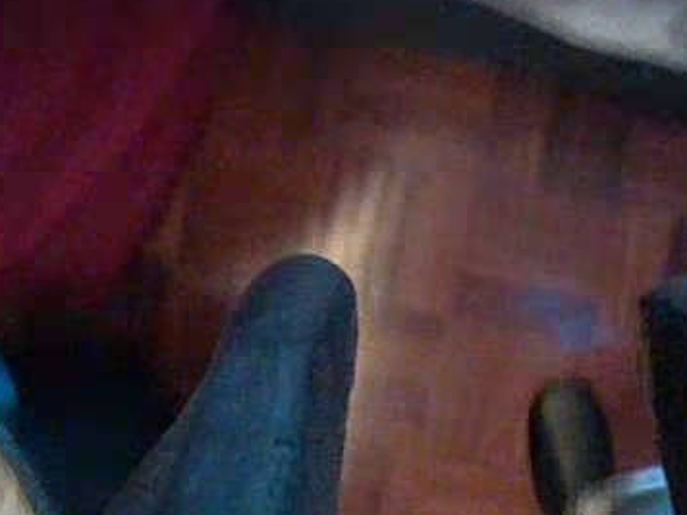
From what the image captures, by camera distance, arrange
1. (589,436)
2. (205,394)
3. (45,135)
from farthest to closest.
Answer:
(589,436)
(45,135)
(205,394)

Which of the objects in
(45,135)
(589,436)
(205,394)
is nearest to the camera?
(205,394)

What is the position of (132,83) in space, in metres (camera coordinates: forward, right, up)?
(0.569, -0.146, 0.121)

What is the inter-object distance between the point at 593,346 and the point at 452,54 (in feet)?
0.886

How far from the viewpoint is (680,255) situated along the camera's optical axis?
62.8 cm

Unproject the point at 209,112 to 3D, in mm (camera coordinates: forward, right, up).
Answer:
(685, -112, 123)

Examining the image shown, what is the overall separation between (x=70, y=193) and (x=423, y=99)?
0.945 feet

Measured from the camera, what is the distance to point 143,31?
55.5 centimetres

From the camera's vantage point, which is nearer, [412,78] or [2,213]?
[2,213]

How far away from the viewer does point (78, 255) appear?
605 millimetres

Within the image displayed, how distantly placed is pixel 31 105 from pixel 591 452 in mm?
471

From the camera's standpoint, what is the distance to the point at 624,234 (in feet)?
2.086

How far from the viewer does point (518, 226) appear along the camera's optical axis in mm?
650

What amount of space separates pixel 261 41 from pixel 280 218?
154mm

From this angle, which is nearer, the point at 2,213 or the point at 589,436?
the point at 2,213

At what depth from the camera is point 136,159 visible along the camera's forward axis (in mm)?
612

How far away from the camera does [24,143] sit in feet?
1.675

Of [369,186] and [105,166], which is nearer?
[105,166]

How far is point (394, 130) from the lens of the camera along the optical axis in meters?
0.671

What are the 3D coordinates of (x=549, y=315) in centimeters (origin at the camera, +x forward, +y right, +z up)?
(64.8, 17.5, -5.0)

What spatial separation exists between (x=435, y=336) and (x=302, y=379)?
1.976 feet

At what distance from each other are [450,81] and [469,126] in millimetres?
41

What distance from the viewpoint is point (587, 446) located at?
1.990 ft
